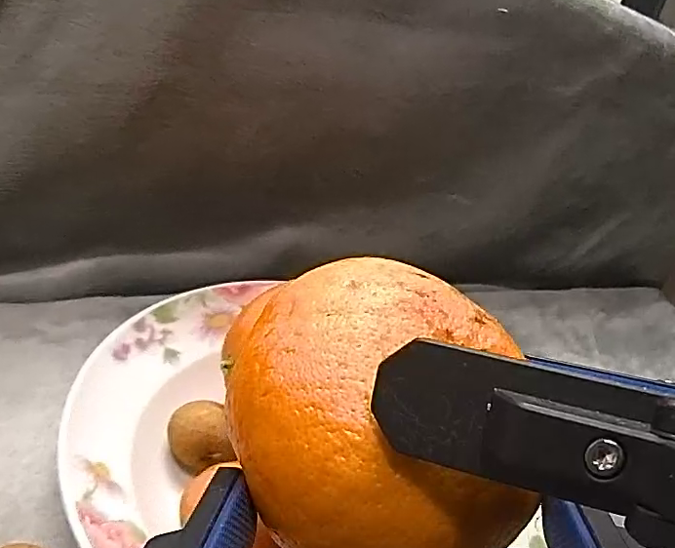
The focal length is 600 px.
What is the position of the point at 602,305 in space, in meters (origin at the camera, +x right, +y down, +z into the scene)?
(0.183, 0.020, 0.388)

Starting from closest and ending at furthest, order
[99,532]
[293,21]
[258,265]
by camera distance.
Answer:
1. [99,532]
2. [293,21]
3. [258,265]

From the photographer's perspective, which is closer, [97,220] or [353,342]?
[353,342]

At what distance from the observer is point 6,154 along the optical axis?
0.748ft

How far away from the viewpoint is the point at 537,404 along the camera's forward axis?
78 millimetres

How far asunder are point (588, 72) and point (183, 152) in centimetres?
22.1

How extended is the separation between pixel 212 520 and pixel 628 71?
33.1 centimetres

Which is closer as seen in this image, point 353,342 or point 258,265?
point 353,342

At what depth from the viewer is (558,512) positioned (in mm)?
100

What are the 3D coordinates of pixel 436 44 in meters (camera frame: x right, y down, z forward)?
(0.045, -0.110, 0.269)

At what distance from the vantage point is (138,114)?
0.777 ft

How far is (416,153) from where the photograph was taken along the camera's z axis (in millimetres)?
305

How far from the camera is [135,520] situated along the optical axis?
0.17m

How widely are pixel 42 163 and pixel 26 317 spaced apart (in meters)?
0.07

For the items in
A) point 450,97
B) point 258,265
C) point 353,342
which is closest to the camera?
point 353,342

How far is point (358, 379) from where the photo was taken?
0.369 feet

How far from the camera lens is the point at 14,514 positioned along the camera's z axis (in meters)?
0.17

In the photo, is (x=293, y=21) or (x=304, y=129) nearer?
(x=293, y=21)

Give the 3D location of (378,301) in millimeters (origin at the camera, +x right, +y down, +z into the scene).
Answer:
(9, 6, 128)

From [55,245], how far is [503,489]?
23.9cm

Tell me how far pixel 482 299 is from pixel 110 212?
21.8 cm

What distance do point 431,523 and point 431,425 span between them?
2.4cm

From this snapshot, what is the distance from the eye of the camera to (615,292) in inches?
16.16
